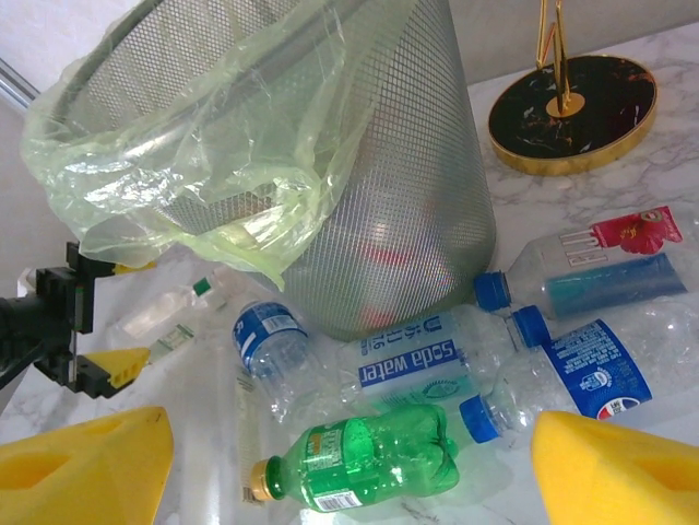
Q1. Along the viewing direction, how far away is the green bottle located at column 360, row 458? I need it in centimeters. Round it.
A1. 29cm

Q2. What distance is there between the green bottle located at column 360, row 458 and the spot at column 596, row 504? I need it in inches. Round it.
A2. 10in

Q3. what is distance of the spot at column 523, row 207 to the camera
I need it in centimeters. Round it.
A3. 42cm

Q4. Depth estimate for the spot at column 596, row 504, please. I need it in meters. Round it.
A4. 0.07m

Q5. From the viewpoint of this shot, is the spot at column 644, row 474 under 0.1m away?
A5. Yes

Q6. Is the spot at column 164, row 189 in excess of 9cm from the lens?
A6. Yes

